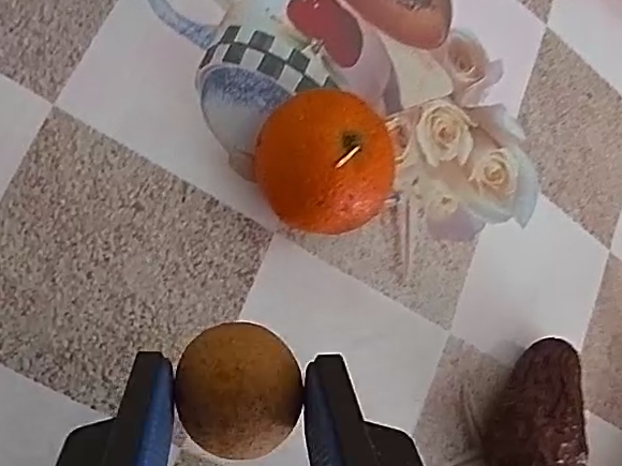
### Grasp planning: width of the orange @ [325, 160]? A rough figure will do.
4 centimetres.

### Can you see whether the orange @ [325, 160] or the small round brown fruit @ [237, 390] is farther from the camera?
The orange.

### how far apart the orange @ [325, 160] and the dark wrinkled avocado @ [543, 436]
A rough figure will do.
10 centimetres.

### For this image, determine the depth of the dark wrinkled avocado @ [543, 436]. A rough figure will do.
17 centimetres.

